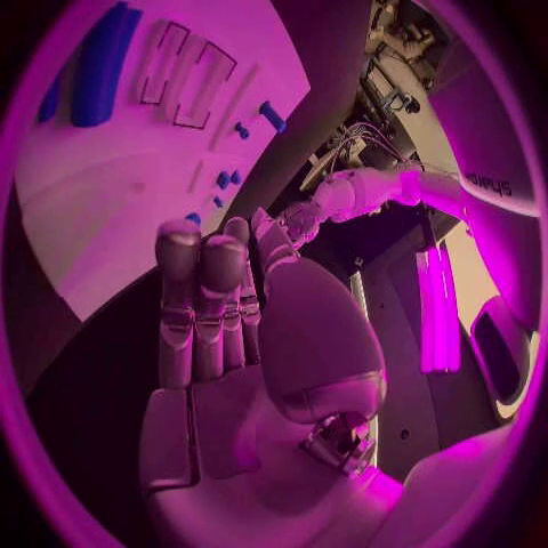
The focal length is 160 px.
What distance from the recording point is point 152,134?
9.8cm

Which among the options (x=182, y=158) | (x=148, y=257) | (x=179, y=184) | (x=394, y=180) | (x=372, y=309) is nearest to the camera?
(x=182, y=158)

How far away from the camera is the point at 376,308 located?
2.04 metres

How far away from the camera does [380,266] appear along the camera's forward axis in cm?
235.9

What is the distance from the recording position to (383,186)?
37.8cm

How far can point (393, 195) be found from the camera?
0.39m

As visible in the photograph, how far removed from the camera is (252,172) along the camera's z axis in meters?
0.35

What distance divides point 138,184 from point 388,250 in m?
3.22

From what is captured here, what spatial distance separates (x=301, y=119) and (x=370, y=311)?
2.52 metres

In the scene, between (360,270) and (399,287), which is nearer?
(399,287)

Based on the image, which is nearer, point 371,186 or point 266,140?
point 266,140

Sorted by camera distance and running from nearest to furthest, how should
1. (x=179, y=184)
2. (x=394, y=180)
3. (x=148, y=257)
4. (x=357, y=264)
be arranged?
(x=179, y=184) < (x=148, y=257) < (x=394, y=180) < (x=357, y=264)

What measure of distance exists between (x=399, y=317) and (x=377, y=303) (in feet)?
1.69

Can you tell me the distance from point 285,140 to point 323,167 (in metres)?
1.54

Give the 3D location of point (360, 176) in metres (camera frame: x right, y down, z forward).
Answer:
(0.271, -0.233, 0.379)

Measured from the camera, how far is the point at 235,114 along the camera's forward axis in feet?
0.52

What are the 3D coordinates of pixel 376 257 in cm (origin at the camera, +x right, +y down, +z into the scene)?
(204.3, -24.7, 253.1)

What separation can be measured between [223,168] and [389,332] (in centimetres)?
228.3

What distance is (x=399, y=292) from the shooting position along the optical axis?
173.9 centimetres

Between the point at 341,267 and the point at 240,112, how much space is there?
3082 millimetres

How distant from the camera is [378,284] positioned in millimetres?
2225

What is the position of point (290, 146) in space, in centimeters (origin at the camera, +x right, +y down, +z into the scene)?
(6.1, -29.6, 38.8)

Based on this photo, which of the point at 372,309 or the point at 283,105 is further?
the point at 372,309
